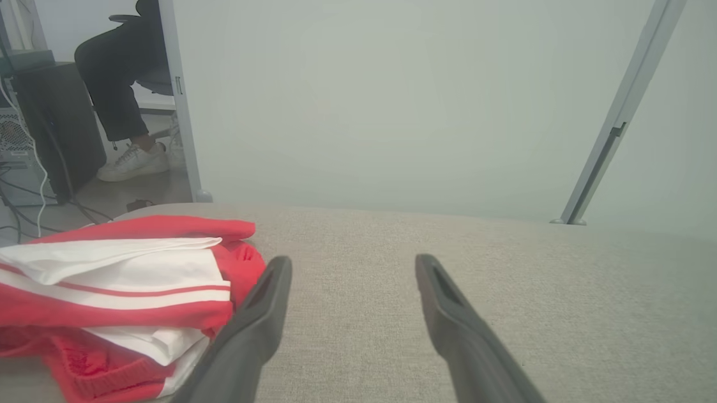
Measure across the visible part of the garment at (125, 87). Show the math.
Real size ≈ 41.7 cm
Edge pixels: (116, 28), (134, 136)
Apparent size = √((134 − 116)² + (136 − 28)²) = 109 px
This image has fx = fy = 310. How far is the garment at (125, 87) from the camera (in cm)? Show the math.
Depth = focal length × real size / apparent size = 310 × 41.7 / 109 = 118.6 cm
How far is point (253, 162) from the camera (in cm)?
77.1
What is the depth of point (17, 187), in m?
1.077
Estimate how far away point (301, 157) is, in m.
0.763
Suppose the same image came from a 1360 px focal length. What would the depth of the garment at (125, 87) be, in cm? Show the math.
Depth = focal length × real size / apparent size = 1360 × 41.7 / 109 = 520.3 cm
